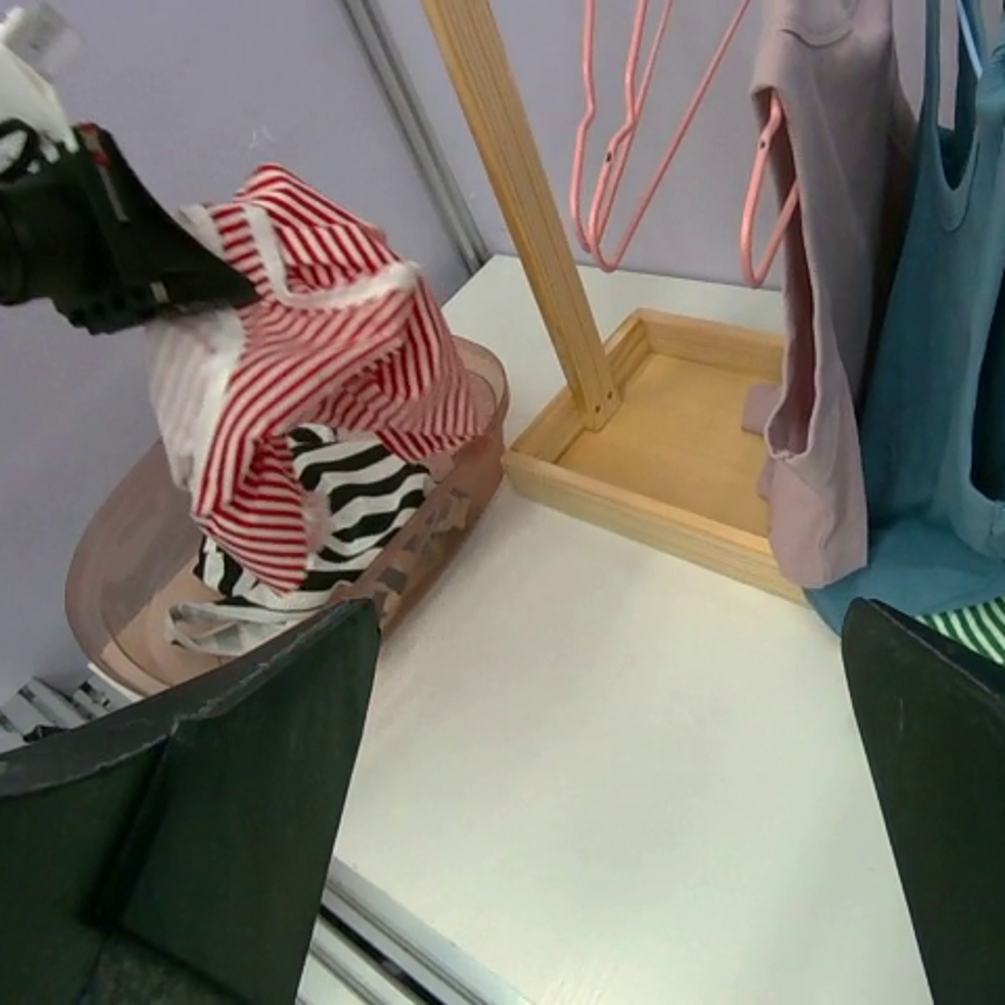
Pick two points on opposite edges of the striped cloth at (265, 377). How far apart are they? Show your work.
Real size ≈ 19.4 cm
Edge pixels: (170, 459), (402, 260)
Size in the image = √((402 − 170)² + (459 − 260)²) = 306 px
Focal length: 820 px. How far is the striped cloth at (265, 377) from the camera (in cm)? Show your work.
Distance = focal length × real size / size in the image = 820 × 19.4 / 306 = 52.0 cm
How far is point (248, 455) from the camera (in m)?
0.502
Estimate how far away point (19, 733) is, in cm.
77.9
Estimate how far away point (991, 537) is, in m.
0.450
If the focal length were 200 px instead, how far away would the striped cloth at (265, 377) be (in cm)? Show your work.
Distance = focal length × real size / size in the image = 200 × 19.4 / 306 = 12.7 cm
